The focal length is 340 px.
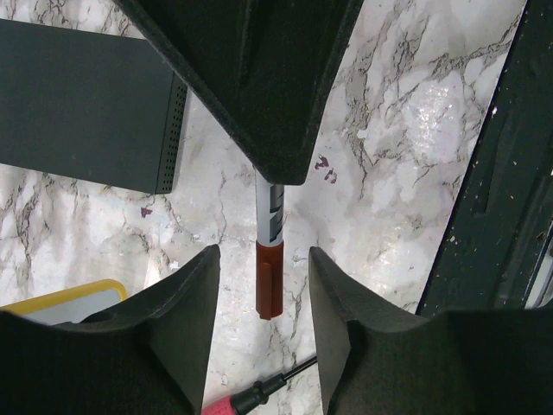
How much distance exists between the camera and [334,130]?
23.3 cm

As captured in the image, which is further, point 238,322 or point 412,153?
point 238,322

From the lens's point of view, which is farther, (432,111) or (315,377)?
(315,377)

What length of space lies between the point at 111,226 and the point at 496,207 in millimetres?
277

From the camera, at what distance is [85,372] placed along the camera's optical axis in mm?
51

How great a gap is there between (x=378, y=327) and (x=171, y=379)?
0.052 m

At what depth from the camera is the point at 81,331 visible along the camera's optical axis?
1.77 inches

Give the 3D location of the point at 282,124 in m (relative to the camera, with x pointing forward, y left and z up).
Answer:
(0.095, -0.001, 0.024)

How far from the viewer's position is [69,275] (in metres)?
0.267

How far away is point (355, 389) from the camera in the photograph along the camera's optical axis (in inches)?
2.47

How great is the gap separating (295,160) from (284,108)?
0.054 ft

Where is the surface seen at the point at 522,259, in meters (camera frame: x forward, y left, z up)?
(0.222, -0.161, -0.032)

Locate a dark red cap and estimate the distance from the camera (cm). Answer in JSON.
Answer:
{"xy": [270, 277], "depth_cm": 13.3}

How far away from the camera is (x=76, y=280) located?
0.266 m

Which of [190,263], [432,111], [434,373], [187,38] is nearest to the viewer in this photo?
[434,373]

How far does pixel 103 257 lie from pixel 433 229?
0.803 ft

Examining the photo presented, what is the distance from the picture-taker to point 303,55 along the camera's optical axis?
85mm

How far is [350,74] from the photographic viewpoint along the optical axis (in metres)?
0.229
